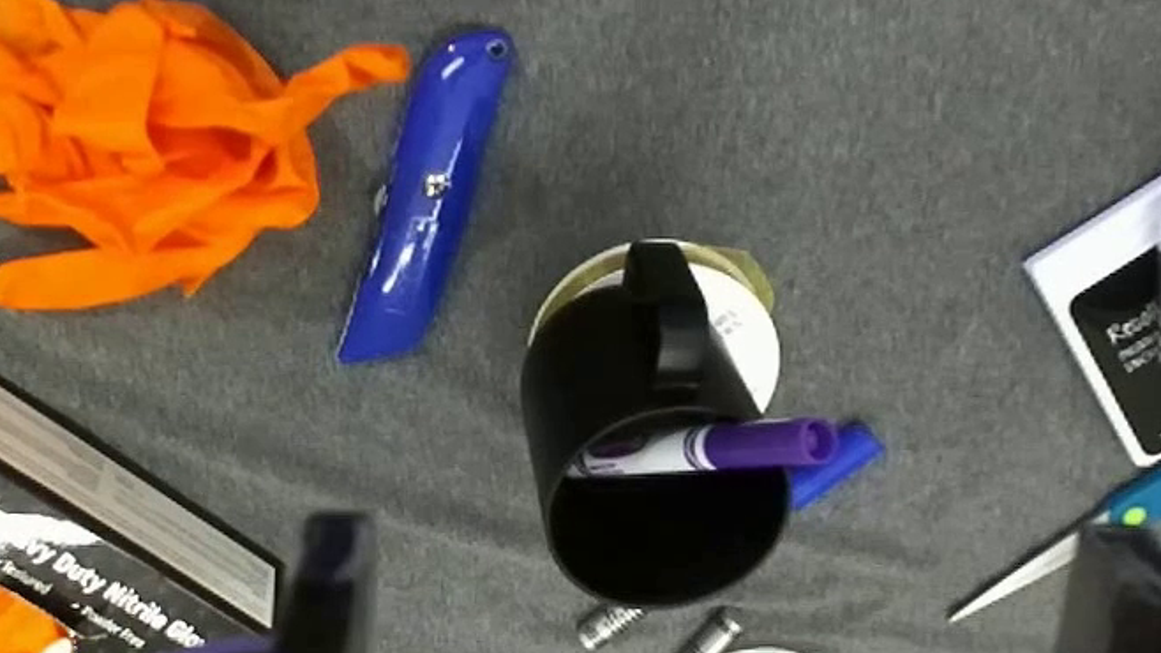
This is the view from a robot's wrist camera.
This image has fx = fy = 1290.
Prompt: What is the maximum extent of the blue box cutter? No need to be exact.
Response: roughly 5in

Prompt: Can you tell whether the blue box cutter is broader than 3in? Answer yes or no.
Response: no

Prompt: Report the point-to-point distance between the blue box cutter at (429,202) and the purple cap at (763,445). No need to be exact.
Response: roughly 7in

Prompt: Of the two, the blue box cutter and the purple cap, which one is farther back?
Response: the blue box cutter

